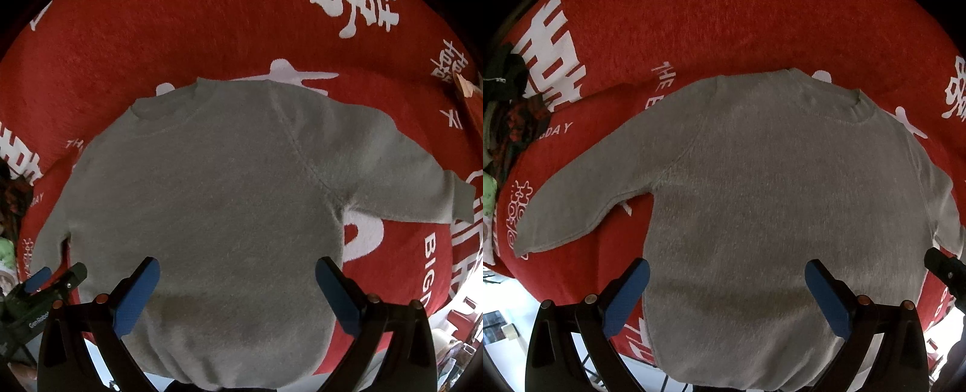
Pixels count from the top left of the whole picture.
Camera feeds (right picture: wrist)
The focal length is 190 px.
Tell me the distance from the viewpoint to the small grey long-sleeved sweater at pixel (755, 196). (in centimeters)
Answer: 19.3
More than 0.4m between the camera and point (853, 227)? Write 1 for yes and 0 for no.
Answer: 0
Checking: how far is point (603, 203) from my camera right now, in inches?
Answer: 8.3
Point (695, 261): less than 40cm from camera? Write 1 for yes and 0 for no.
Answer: 1
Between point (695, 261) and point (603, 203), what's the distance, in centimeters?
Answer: 14.6
